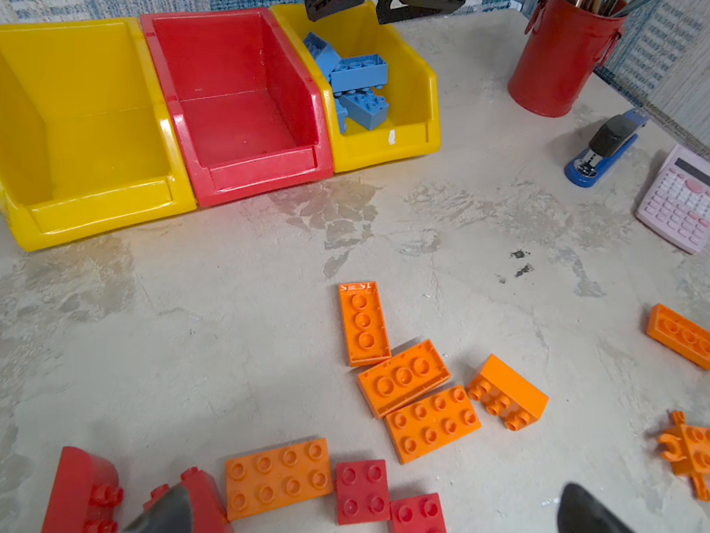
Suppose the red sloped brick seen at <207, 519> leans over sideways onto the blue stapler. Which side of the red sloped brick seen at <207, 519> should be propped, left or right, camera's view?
right
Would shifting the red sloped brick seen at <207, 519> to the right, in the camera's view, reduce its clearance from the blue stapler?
yes
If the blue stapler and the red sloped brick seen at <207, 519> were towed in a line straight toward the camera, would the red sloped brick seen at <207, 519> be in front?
yes
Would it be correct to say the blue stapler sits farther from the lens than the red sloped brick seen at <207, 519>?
yes
